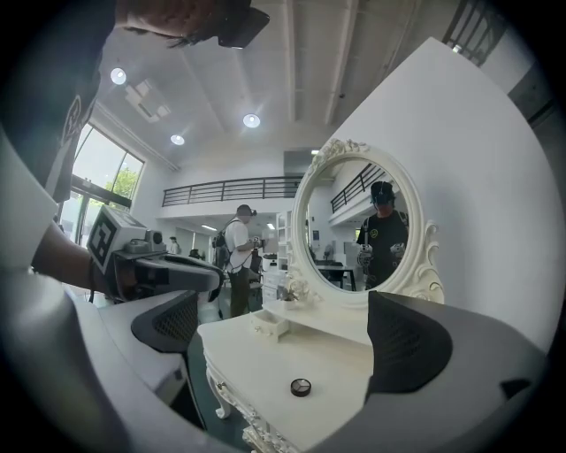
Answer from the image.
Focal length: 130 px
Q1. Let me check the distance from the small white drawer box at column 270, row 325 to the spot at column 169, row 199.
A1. about 20.8 feet

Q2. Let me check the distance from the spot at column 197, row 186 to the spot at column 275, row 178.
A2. about 10.1 feet

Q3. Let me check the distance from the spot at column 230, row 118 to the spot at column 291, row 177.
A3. about 10.0 feet

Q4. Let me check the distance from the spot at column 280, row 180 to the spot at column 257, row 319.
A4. about 15.4 feet

